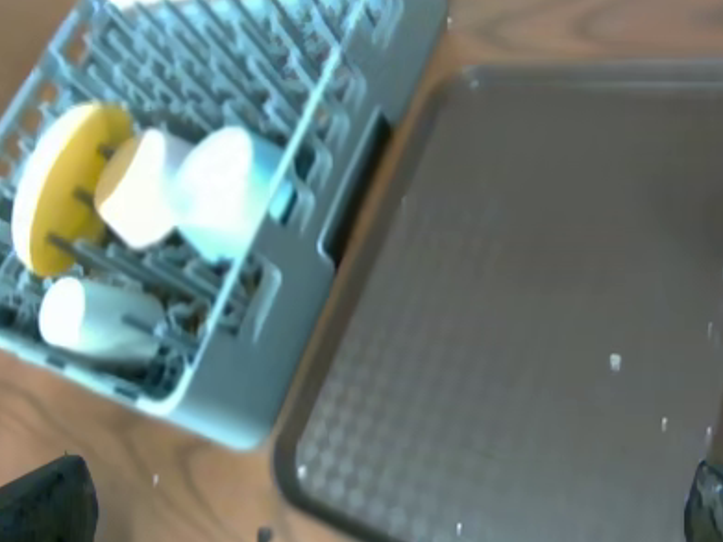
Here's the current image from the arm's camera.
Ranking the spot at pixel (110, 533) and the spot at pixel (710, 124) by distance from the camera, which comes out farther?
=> When the spot at pixel (110, 533) and the spot at pixel (710, 124) are compared by camera distance, the farther is the spot at pixel (110, 533).
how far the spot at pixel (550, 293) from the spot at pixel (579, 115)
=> The 3D distance between the spot at pixel (550, 293) and the spot at pixel (579, 115) comes to 16 centimetres.
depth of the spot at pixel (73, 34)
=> From the viewpoint of this photo, the spot at pixel (73, 34) is 80 centimetres away.
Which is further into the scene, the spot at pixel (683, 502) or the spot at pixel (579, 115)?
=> Comparing how far the spot at pixel (683, 502) and the spot at pixel (579, 115) are from the camera, the farther is the spot at pixel (579, 115).
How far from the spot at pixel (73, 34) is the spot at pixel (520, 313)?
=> The direct distance between the spot at pixel (520, 313) and the spot at pixel (73, 34) works out to 70 centimetres.
